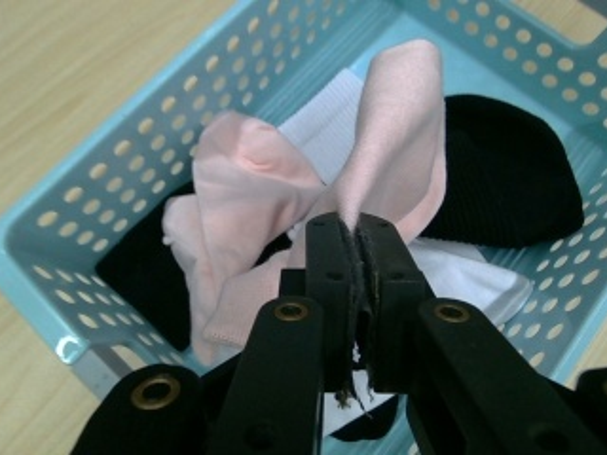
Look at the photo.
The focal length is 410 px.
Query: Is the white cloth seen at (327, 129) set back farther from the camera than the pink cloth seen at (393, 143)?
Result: yes
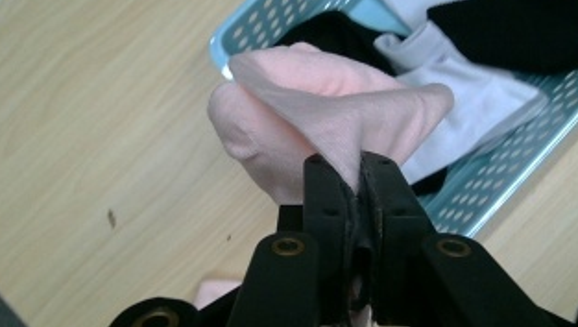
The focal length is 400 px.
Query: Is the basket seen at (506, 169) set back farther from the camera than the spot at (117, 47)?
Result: no
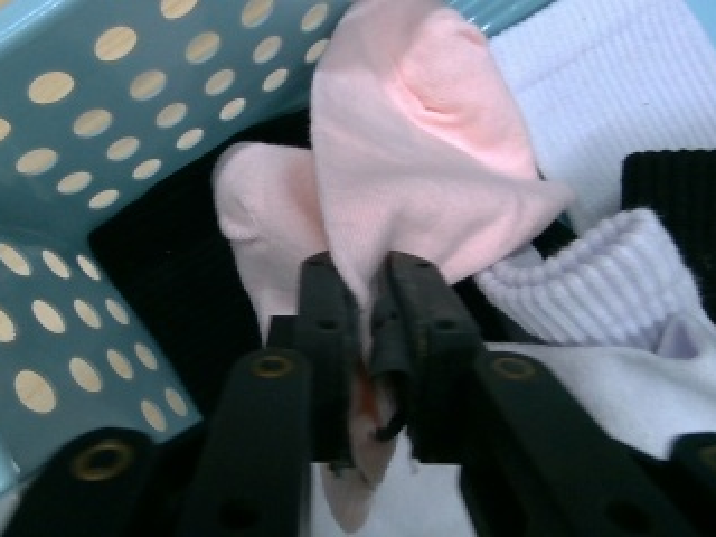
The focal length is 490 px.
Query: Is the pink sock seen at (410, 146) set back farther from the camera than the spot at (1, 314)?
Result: yes
